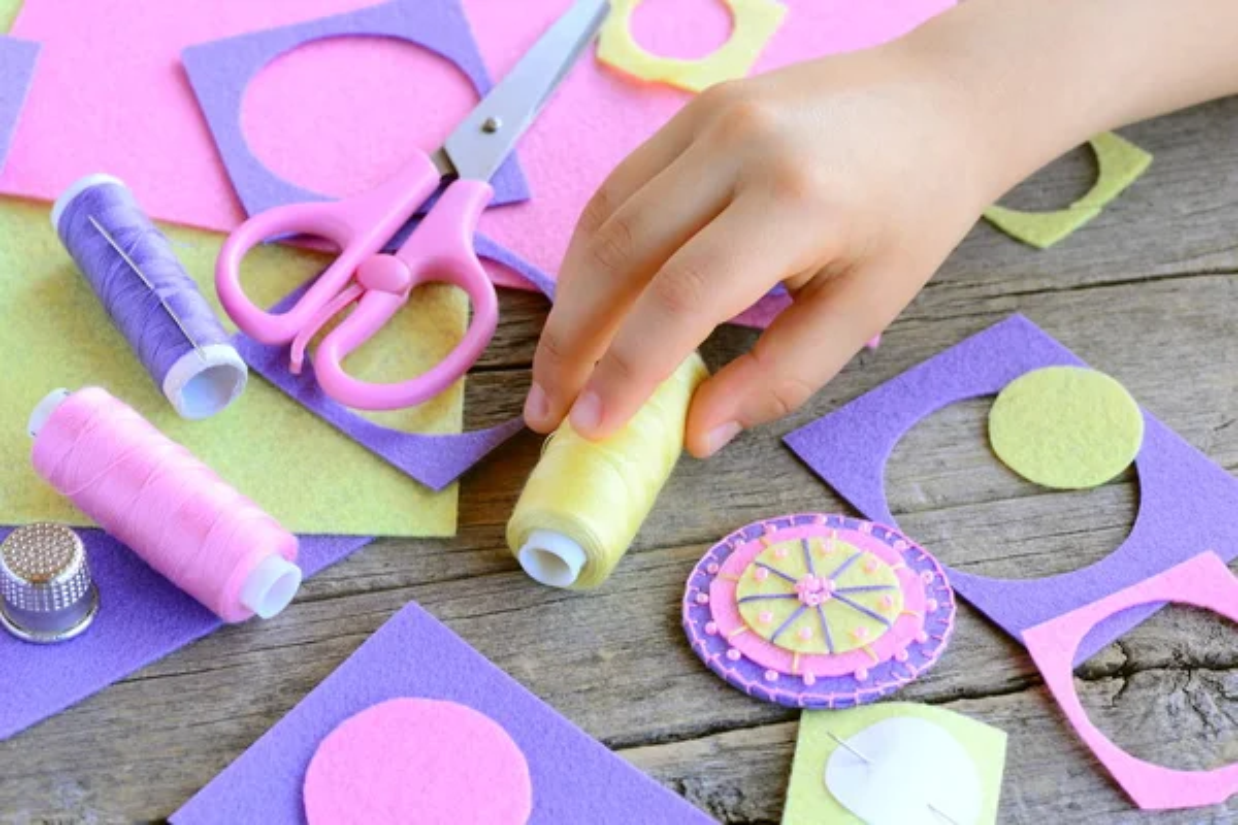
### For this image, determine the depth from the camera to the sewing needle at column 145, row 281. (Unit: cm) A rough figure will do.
45 cm, roughly.

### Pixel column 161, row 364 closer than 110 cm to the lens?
Yes.

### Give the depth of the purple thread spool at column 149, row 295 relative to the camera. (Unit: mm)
I'd say 449 mm.

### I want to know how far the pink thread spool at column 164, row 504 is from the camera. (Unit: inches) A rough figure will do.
Depth: 16 in.

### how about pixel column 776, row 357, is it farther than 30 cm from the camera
Yes.

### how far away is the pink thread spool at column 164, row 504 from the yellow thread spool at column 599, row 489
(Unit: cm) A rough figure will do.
~8 cm

